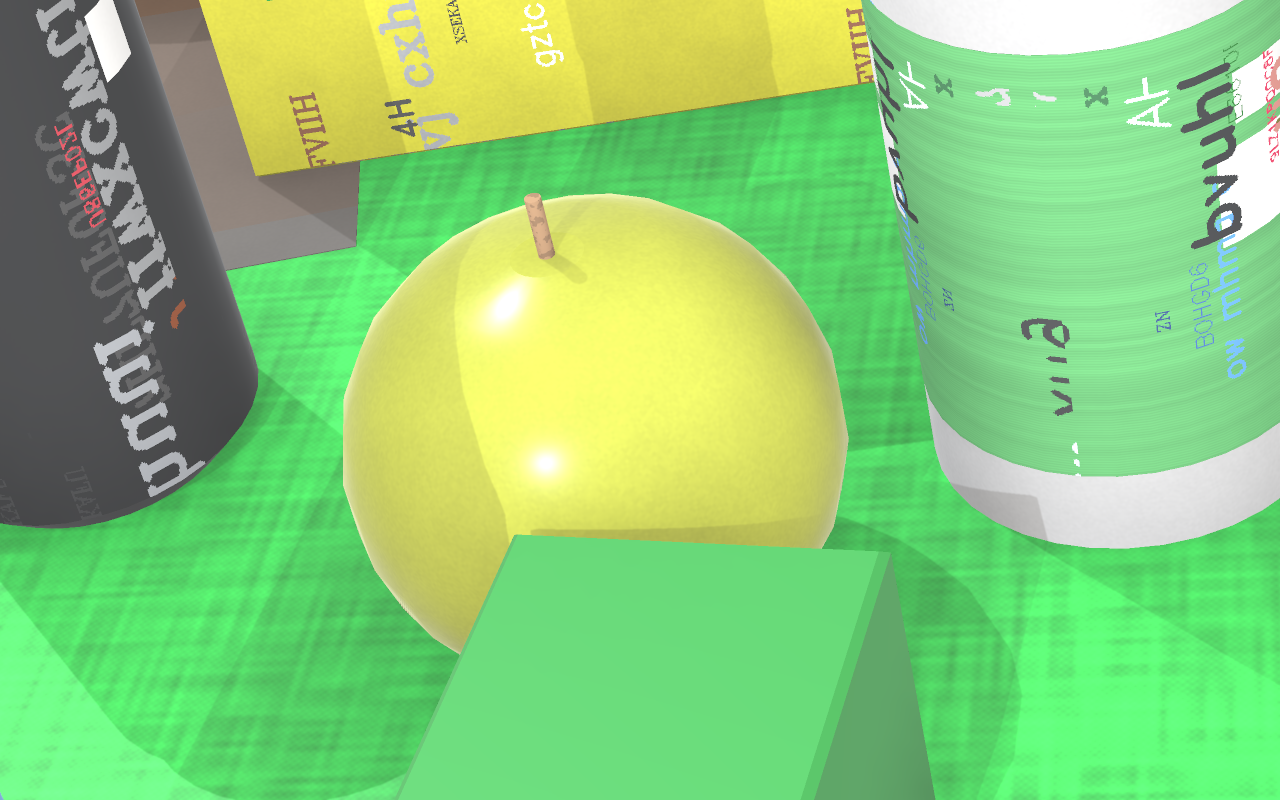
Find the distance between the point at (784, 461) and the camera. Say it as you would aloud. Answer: seventeen inches
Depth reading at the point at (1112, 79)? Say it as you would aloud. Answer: sixteen inches
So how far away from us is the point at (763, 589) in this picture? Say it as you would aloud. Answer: fifteen inches
